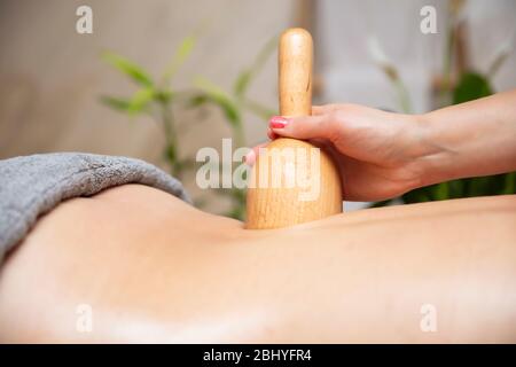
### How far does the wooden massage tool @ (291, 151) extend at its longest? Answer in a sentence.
It's about 14.8 centimetres long.

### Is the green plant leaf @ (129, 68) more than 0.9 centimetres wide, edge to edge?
Yep

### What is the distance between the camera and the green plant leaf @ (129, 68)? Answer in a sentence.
That's 129.7 centimetres.

